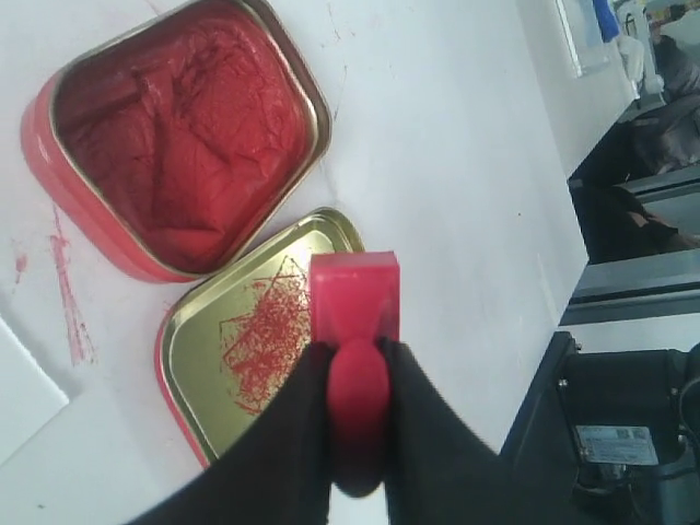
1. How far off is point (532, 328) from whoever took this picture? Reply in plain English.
Depth: 49 cm.
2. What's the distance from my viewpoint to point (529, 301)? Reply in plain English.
50 cm or so.
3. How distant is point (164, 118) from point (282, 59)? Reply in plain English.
The distance is about 8 cm.
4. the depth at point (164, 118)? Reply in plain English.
Roughly 20 cm from the viewpoint.
